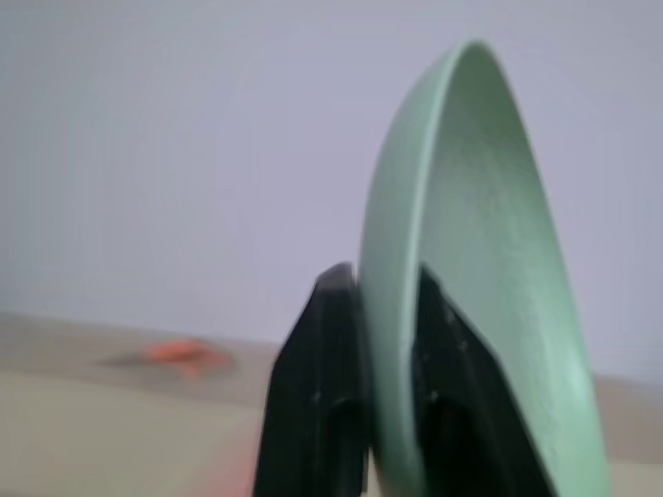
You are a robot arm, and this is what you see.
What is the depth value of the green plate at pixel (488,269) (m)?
The camera is 0.173 m from the green plate at pixel (488,269).
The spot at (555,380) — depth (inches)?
I'd estimate 7.6 in.
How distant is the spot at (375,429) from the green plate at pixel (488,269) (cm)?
Roughly 12.5 cm.
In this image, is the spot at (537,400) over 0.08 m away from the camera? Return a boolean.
true
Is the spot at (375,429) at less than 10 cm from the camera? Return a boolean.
true
